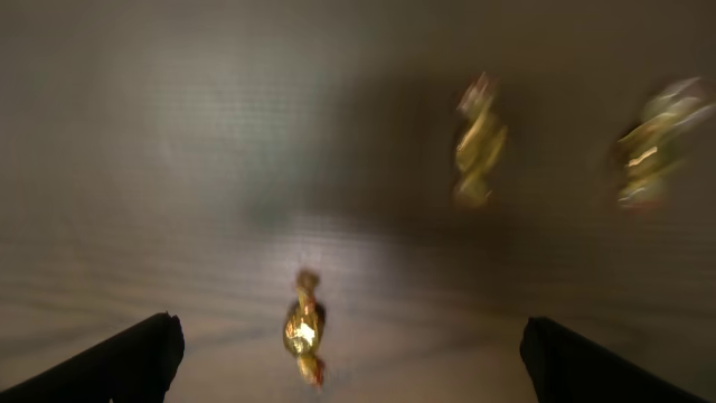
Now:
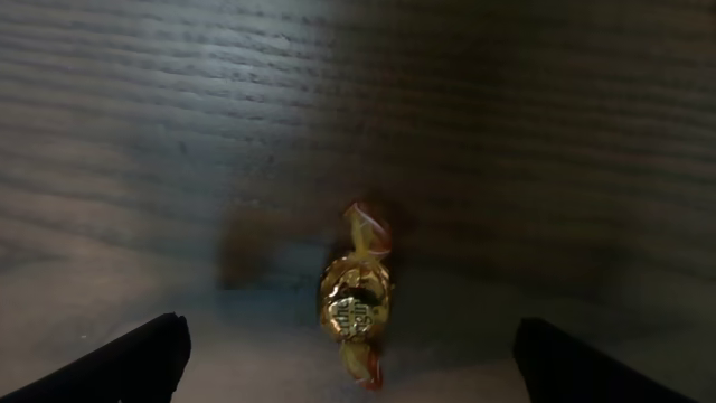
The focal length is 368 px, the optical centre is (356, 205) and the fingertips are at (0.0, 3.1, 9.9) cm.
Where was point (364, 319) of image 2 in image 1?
[306, 344]
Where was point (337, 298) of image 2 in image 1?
[292, 334]
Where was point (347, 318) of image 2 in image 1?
[298, 344]
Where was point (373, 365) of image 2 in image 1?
[317, 371]
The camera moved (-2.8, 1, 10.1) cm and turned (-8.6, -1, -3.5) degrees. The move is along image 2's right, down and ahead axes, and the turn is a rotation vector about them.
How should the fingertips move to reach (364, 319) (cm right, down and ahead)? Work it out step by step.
Match in image 1: (306, 344)
Lens distortion: small
Without the rotation = (306, 344) rotated by (8.6, 1, 3.5) degrees = (308, 281)
Disparity in x = 308 − 364 = -56 px
Pixels from centre = 308 − 356 = -48 px
Depth = (focal length × move right − pixels from centre × move ahead) ÷ disparity = (368 × (-2.8) − (-48) × 10.1) ÷ (-56) = (-1030.4 − (-484.8)) ÷ (-56) = -545.6 ÷ (-56) = 9.7 cm
Right of the camera = (x − centre x) × depth ÷ focal length = (364 − 356) × 9.7 ÷ 368 = 0.2 cm
Down from the camera = (y − centre y) × depth ÷ focal length = (319 − 205) × 9.7 ÷ 368 = 3.0 cm
From the fingertips = (right, down, depth) − fingertips = (0.2, 3.0, 9.7) − (0.0, 3.1, 9.9) = (0.2, -0.1, -0.2) cm
Would the fingertips close on that exact spot? yes
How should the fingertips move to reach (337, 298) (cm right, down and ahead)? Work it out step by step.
Match in image 1: (292, 334)
Lens distortion: small
Without the rotation = (292, 334) rotated by (8.6, 1, 3.5) degrees = (295, 271)
Disparity in x = 295 − 337 = -42 px
Pixels from centre = 295 − 356 = -61 px
Depth = (focal length × move right − pixels from centre × move ahead) ÷ disparity = (368 × (-2.8) − (-61) × 10.1) ÷ (-42) = (-1030.4 − (-616.1)) ÷ (-42) = -414.3 ÷ (-42) = 9.9 cm
Right of the camera = (x − centre x) × depth ÷ focal length = (337 − 356) × 9.9 ÷ 368 = -0.5 cm
Down from the camera = (y − centre y) × depth ÷ focal length = (298 − 205) × 9.9 ÷ 368 = 2.5 cm
From the fingertips = (right, down, depth) − fingertips = (-0.5, 2.5, 9.9) − (0.0, 3.1, 9.9) = (-0.5, -0.6, 0.0) cm
Would the fingertips close on that exact spot? yes
